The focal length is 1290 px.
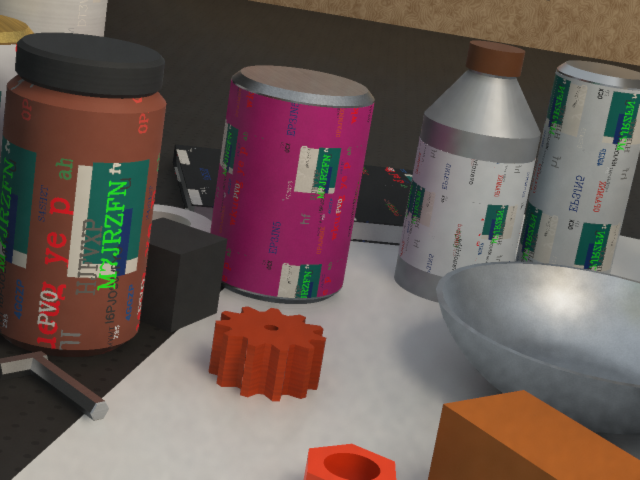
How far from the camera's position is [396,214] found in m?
0.803

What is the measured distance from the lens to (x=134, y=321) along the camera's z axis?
0.571 meters

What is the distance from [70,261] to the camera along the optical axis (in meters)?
0.537

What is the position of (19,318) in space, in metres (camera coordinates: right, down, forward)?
(-0.128, 0.033, 0.547)

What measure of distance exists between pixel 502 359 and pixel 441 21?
4.182 ft

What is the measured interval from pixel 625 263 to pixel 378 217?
6.60 inches

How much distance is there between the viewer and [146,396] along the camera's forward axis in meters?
0.531

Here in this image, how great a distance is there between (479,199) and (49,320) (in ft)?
0.809

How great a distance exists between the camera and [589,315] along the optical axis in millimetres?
653

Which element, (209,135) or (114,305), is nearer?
(114,305)

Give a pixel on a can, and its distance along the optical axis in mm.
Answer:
[290,181], 635 mm

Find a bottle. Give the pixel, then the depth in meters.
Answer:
[469, 172], 0.675 meters

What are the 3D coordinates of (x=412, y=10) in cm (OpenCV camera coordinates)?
(12.7, -31.4, 176.0)

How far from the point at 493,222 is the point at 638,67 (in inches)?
44.59

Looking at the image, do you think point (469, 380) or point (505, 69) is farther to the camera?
point (505, 69)

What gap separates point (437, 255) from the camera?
2.271ft

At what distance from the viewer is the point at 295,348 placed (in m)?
0.547

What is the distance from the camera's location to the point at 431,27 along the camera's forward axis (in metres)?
1.765

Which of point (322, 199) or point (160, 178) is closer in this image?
point (322, 199)
